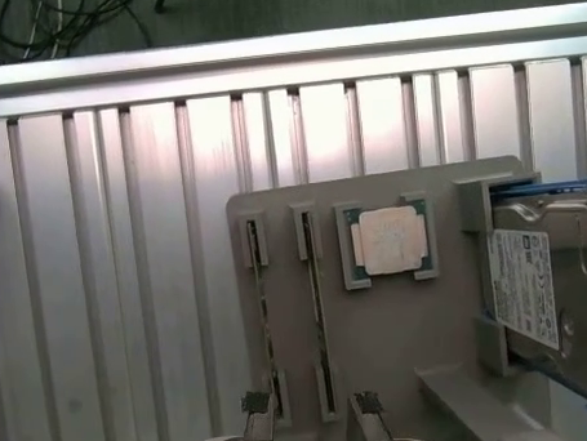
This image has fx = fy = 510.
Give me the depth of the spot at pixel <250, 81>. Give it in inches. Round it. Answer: 14 in
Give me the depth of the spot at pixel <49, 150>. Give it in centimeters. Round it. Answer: 35 cm
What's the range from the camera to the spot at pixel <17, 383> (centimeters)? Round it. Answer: 35 cm
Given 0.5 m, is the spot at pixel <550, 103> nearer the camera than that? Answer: yep
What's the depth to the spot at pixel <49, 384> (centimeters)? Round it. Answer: 35 cm
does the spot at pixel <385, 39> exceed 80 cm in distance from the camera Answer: nope
